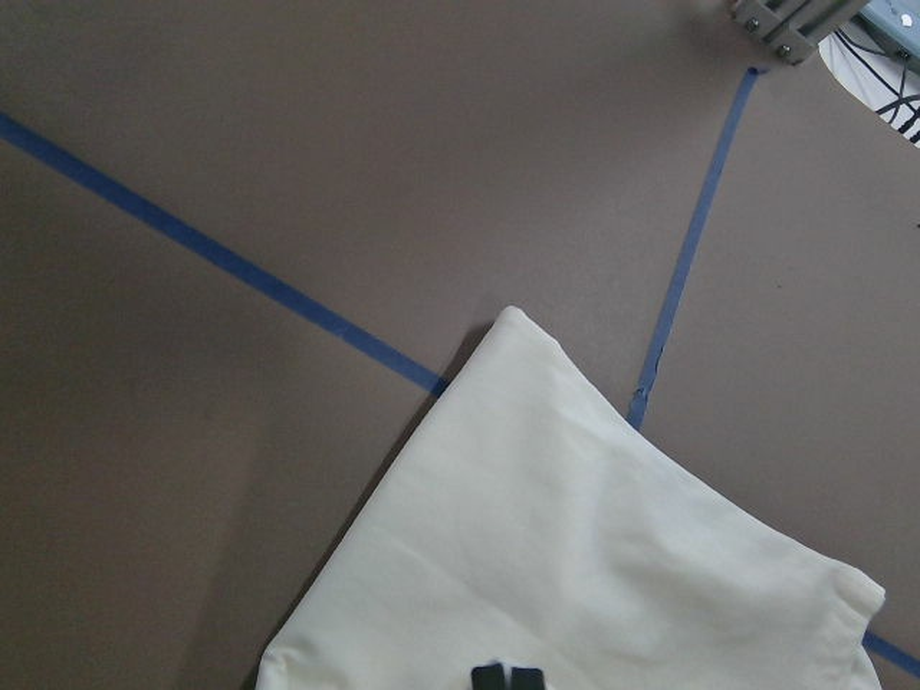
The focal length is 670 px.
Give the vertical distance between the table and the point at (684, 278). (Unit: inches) 0.0 inches
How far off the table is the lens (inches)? 12.2 inches
